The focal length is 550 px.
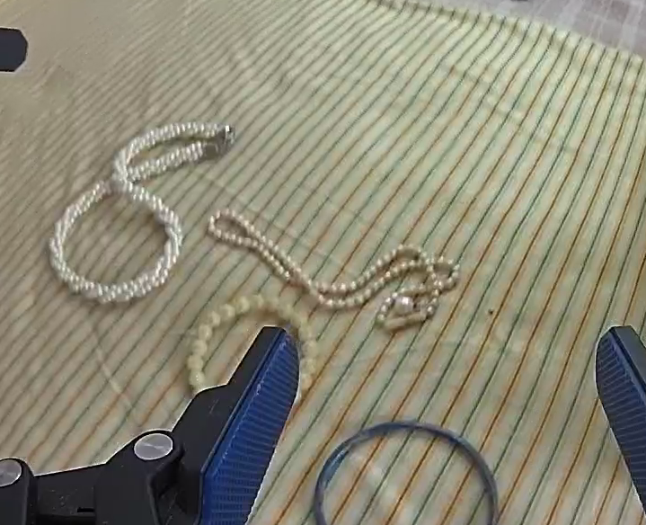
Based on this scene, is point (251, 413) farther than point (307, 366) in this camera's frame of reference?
No

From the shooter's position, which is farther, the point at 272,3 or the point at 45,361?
the point at 272,3

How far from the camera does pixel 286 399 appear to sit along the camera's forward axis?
0.367 ft

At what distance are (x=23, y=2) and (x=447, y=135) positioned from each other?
44.9cm

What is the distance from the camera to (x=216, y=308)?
260 mm

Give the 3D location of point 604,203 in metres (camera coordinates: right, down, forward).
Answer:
(0.144, -0.029, 0.258)

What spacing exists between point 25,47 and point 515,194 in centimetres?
25.1

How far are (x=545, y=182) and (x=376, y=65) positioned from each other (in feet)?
0.453

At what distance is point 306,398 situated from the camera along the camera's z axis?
23.3cm

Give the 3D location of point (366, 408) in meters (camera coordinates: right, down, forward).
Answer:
(0.016, 0.061, 0.227)

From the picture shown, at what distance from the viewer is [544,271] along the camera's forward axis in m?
0.244

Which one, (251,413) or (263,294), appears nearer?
(251,413)

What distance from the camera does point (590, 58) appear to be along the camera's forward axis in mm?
316

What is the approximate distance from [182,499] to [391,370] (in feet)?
0.542

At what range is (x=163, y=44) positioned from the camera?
0.381 meters

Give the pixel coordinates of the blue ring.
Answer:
[405, 504]

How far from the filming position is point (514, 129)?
29.7 cm

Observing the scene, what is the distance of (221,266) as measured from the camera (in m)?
0.274
